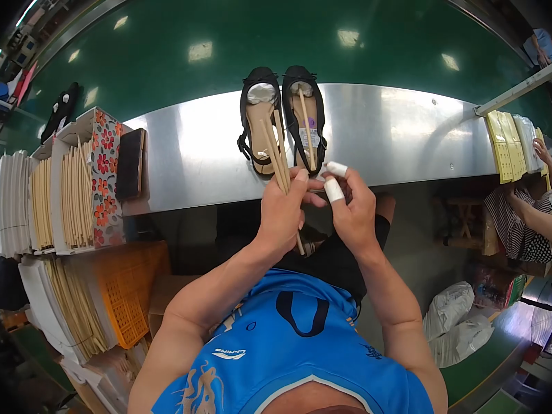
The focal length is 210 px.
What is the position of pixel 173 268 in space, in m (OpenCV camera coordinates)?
(-0.652, 0.393, 1.207)

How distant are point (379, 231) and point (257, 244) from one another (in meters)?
0.48

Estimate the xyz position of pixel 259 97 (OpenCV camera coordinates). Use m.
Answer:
(-0.034, -0.220, 0.389)

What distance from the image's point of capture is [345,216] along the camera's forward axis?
0.31 m

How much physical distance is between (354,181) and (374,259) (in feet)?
0.42

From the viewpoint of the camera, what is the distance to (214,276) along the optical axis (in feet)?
1.02

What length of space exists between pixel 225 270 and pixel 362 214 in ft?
0.72

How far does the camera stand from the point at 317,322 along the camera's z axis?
0.33m

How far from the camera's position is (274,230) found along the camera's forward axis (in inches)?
11.64

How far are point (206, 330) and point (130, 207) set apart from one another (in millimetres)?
331

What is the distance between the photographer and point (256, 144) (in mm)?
386

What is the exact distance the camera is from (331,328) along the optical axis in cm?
32.7

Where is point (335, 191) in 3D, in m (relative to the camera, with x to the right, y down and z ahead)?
(0.092, -0.024, 0.321)

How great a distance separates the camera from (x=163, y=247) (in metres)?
1.14

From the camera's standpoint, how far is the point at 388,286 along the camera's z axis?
310 millimetres

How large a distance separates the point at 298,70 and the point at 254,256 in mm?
379

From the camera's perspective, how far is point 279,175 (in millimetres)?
331
